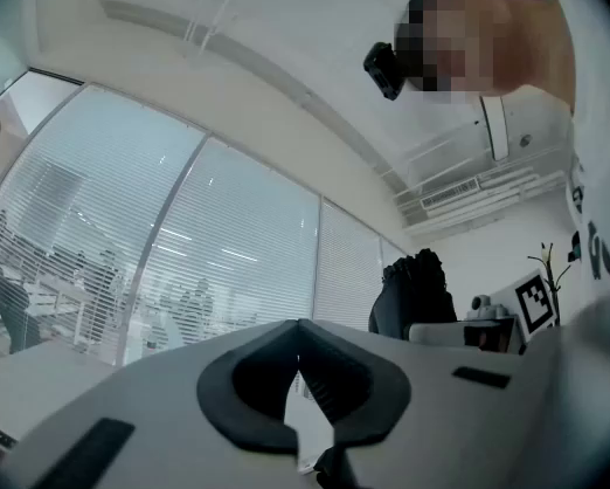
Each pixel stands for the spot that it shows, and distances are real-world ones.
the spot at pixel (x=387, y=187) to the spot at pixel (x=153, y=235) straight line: 3.6 metres.
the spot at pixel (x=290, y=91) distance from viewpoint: 1.9 metres.
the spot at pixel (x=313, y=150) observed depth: 1.9 metres.
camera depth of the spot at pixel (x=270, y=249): 1.2 metres.
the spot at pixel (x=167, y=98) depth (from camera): 0.9 metres.
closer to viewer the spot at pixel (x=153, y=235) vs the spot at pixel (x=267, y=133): The spot at pixel (x=153, y=235).
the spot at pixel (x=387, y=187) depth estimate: 3.2 metres.
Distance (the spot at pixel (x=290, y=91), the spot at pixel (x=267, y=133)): 1.1 metres.
